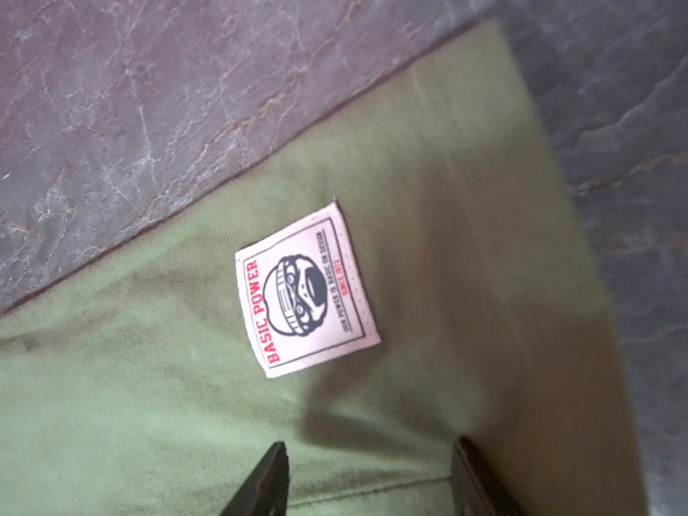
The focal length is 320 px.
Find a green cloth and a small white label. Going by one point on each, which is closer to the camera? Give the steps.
Green cloth: at (99, 418), depth ≈ 14.0 cm
Small white label: at (309, 321), depth ≈ 10.7 cm
Comparison: 10.7 < 14.0
Closer to the camera: small white label
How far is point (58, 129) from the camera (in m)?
0.158
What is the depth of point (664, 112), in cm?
7.8
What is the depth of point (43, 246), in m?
0.164
